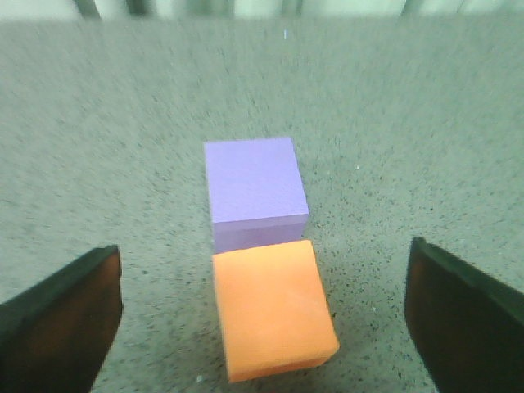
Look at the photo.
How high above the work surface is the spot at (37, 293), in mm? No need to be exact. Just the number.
201
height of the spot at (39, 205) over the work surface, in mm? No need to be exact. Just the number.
0
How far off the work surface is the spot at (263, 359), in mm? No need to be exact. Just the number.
58
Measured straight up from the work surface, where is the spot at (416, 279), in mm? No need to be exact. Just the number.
187
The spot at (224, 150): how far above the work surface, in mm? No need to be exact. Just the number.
60
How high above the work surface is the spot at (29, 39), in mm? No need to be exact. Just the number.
0
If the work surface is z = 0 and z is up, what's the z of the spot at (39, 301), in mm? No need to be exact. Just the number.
203
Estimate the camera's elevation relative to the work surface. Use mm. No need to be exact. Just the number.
276
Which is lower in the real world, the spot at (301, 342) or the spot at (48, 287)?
spot at (301, 342)
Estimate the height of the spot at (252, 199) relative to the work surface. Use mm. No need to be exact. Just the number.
60
